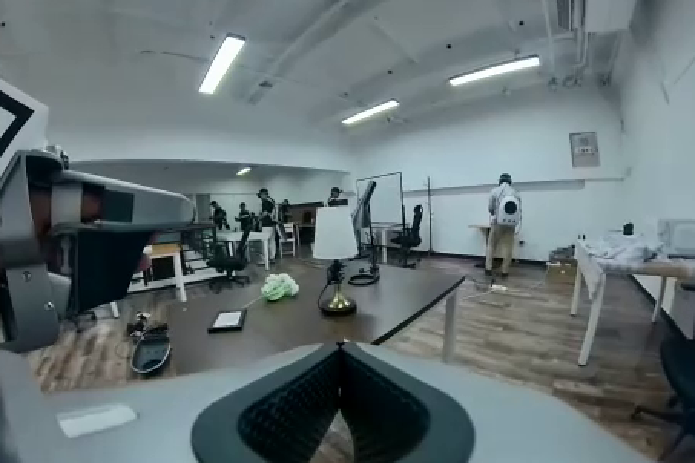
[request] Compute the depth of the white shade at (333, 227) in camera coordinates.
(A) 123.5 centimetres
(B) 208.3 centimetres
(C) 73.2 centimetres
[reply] C
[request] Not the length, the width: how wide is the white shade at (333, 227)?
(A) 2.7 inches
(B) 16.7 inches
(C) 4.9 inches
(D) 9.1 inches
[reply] C
